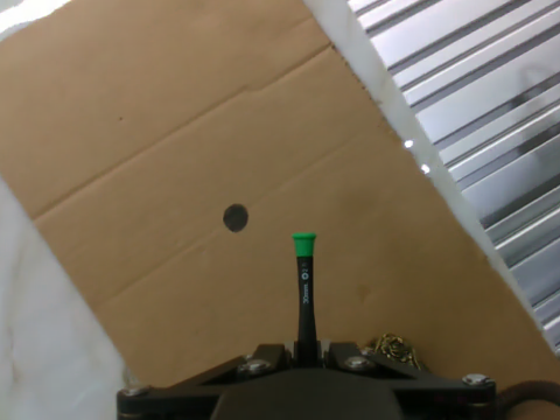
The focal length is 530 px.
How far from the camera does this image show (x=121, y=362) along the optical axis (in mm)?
433

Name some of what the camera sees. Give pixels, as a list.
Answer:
- thin black green-tipped stick [303,289]

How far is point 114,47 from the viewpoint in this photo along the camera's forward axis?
0.453m

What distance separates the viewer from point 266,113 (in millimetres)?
452

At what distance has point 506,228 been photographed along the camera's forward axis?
1.493 feet

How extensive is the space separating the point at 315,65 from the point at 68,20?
0.689 feet

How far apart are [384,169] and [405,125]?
0.046 meters

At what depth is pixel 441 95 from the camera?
0.467 meters

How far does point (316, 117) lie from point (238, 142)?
71 mm

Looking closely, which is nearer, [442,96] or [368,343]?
[368,343]

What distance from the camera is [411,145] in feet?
1.499

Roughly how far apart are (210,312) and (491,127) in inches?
11.60

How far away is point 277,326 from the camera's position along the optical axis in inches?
17.04

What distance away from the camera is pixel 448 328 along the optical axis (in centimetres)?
43.6

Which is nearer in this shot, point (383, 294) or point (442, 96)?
point (383, 294)

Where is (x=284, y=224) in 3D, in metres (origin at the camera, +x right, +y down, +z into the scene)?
(0.003, 0.012, 0.442)

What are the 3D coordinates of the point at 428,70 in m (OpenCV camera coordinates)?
(0.135, -0.126, 0.469)
